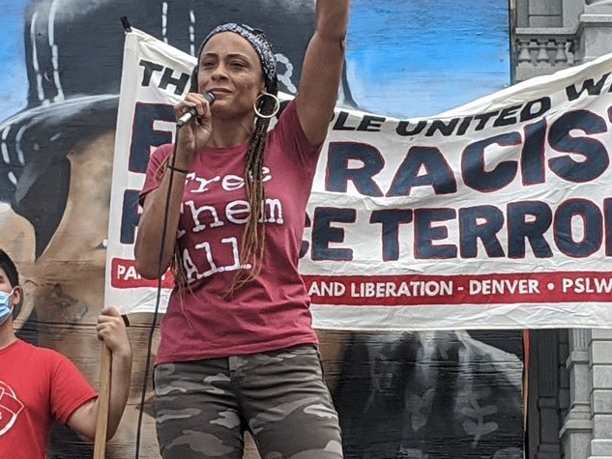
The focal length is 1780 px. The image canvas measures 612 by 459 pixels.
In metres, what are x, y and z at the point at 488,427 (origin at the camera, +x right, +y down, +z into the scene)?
(0.81, 0.87, 7.81)

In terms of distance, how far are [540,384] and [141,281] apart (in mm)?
18110

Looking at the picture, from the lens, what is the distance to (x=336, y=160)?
8006 millimetres

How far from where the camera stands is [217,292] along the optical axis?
223 inches

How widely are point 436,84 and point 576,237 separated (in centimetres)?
102

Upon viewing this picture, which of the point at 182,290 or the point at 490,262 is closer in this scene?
the point at 182,290

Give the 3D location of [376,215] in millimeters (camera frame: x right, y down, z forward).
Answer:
(316, -61, 7955)

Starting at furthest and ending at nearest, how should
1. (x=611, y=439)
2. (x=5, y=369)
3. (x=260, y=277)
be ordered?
(x=611, y=439) > (x=5, y=369) > (x=260, y=277)

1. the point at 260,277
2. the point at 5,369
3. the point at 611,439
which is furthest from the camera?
the point at 611,439

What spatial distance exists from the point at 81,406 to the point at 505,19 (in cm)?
285

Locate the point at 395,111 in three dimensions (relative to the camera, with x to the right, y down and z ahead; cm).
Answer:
(42, -55, 830)

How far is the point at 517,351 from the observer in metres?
7.92

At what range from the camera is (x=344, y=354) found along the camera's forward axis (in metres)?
7.91

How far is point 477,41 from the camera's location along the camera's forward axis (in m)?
8.35

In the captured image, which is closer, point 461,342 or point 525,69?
point 461,342

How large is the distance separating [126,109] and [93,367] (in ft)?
3.79

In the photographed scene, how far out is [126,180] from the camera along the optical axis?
7876 millimetres

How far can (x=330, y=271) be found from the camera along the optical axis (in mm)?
7900

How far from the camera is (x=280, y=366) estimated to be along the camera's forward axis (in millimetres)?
5558

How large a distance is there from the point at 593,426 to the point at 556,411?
2.15 m

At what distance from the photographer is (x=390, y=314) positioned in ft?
25.8

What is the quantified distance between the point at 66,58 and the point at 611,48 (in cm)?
1635

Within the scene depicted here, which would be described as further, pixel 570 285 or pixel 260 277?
pixel 570 285
